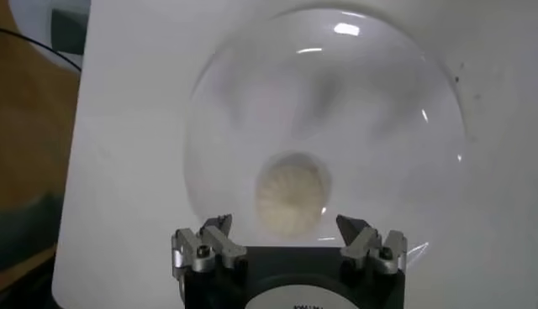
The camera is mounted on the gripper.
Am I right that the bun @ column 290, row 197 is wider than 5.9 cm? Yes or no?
yes
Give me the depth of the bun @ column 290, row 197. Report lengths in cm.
32.2
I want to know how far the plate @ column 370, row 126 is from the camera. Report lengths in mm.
321
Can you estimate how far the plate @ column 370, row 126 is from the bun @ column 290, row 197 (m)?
0.125
